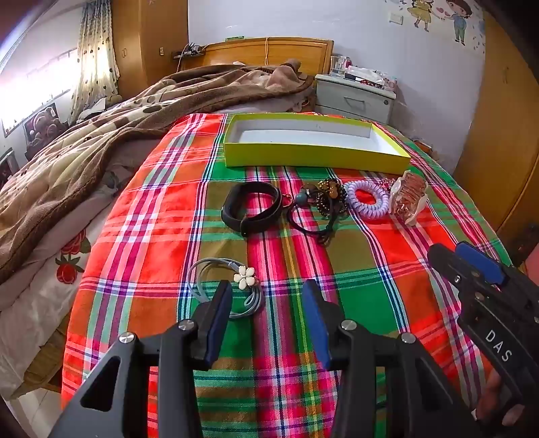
What gripper opening do I need for the white flower?
A: 2.1 inches
B: 1.1 inches
C: 0.6 inches
D: 4.1 inches
C
which one closer to camera, the plaid cloth or the white flower?
A: the white flower
B: the plaid cloth
B
Give me the depth of the white nightstand.
A: 16.4 inches
B: 31.2 inches
B
Estimate the distance that separates the white flower @ [246, 279] and the white nightstand @ [341, 96].
A: 98.9 inches
B: 39.9 inches
C: 62.8 inches
D: 25.3 inches
B
